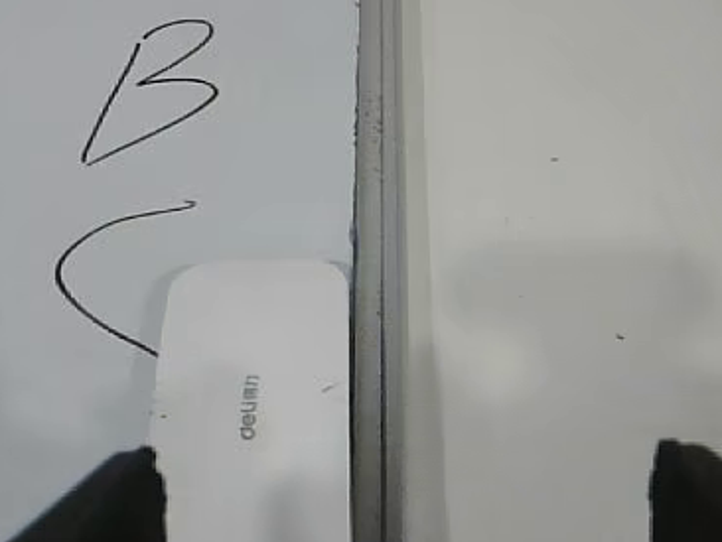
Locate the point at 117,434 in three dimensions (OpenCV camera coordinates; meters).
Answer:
(-0.085, 0.057, 0.342)

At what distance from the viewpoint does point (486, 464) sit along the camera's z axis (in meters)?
0.34

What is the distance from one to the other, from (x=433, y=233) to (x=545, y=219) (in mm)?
49

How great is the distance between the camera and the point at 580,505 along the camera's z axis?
332 mm

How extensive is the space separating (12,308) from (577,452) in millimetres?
218

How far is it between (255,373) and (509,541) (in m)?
0.10

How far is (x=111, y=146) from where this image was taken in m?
0.43

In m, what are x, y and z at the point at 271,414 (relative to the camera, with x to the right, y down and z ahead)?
(-0.028, 0.045, 0.304)

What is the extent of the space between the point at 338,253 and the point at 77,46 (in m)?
0.18

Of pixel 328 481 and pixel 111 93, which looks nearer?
pixel 328 481

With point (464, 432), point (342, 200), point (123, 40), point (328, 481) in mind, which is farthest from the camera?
point (123, 40)

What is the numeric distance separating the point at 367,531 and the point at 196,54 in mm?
256

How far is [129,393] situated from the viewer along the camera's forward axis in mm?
352

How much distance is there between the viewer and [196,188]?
412mm

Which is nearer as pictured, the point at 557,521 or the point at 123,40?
the point at 557,521

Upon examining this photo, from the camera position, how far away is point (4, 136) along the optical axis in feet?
1.43

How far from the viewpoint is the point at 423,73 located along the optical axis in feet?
1.54

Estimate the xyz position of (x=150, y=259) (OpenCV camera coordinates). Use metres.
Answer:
(-0.083, -0.005, 0.390)

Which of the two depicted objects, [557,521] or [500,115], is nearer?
[557,521]

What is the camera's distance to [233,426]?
0.992 ft

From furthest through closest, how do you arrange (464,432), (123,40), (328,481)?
(123,40) > (464,432) > (328,481)

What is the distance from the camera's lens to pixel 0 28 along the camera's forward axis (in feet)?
1.58
